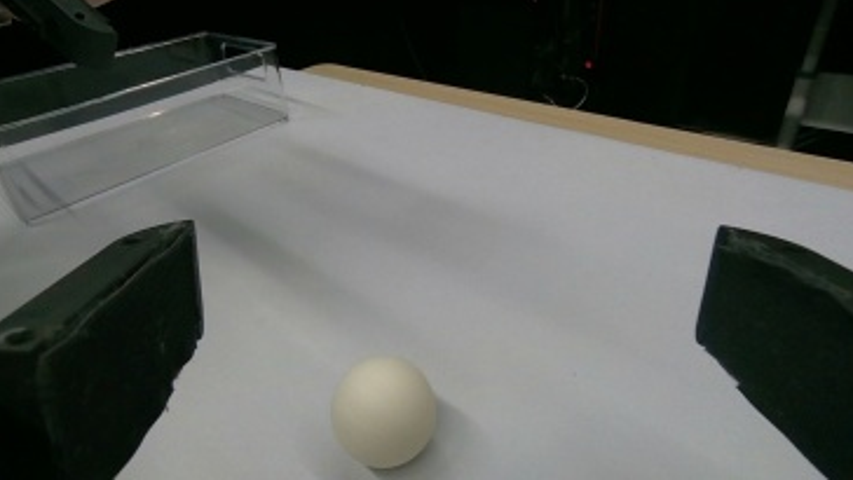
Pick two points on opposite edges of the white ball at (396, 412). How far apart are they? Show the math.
Real size ≈ 3.7 cm
Edge pixels: (333, 412), (434, 412)
Size in pixels = 434 − 333 = 101 px
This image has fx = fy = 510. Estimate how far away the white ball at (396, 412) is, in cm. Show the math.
Depth = focal length × real size ÷ size in pixels = 510 × 3.7 ÷ 101 = 18.7 cm
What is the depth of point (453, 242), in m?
0.32
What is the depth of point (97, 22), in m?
0.18
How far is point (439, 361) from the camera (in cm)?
24.0
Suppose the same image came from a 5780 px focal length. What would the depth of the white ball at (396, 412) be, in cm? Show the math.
Depth = focal length × real size ÷ size in pixels = 5780 × 3.7 ÷ 101 = 211.7 cm
